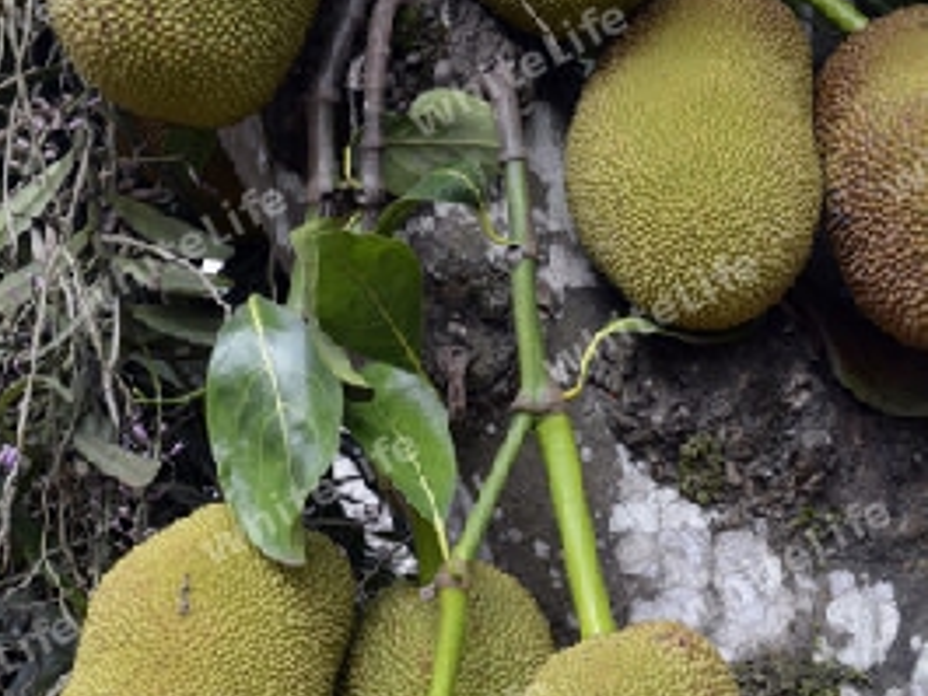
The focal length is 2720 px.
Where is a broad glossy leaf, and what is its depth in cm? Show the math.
Position in the image: (271, 421)
Edge pixels: (264, 299), (281, 561)
Size in the image = √((281 − 264)² + (561 − 299)²) = 263 px
True size ≈ 18.6 cm
Depth = focal length × true size / size in the image = 2720 × 18.6 / 263 = 192.4 cm
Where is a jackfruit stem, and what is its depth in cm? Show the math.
Position in the image: (541, 382)
Edge pixels: (492, 75), (590, 634)
Size in the image = √((590 − 492)² + (634 − 75)²) = 568 px
True size ≈ 38.8 cm
Depth = focal length × true size / size in the image = 2720 × 38.8 / 568 = 185.8 cm
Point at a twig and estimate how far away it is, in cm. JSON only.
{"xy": [337, 57], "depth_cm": 202.6}
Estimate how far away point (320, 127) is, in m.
2.020
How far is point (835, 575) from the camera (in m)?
1.875
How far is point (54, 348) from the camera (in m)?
2.345
